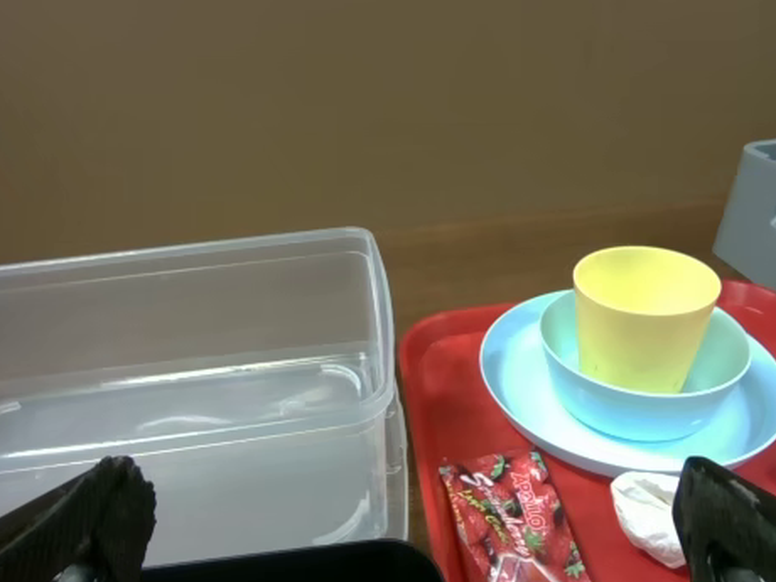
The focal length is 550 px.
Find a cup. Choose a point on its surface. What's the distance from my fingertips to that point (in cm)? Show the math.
Where the fingertips would meet: at (409, 485), depth ≈ 9.5 cm
Cup: at (646, 289), depth ≈ 32.4 cm
Forward = object depth - fingertip depth = 32.4 - 9.5 = 22.9 cm
Right of the fingertips ≈ 13.9 cm
Down from the fingertips ≈ -3.5 cm
Distance = √(forward² + right² + down²) = √(22.9² + 13.9² + (-3.5)²) = 27.0 cm
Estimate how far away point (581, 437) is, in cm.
31.9
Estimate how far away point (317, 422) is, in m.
0.213
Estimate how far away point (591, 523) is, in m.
0.278
